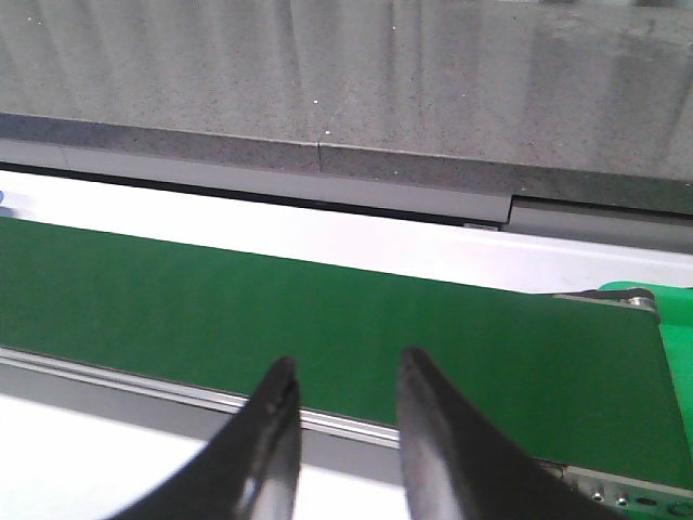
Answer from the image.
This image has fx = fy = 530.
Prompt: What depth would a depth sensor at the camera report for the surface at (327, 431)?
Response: 14.5 inches.

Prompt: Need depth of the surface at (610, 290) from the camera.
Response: 17.7 inches.

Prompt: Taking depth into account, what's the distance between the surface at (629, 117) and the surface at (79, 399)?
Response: 25.7 inches.

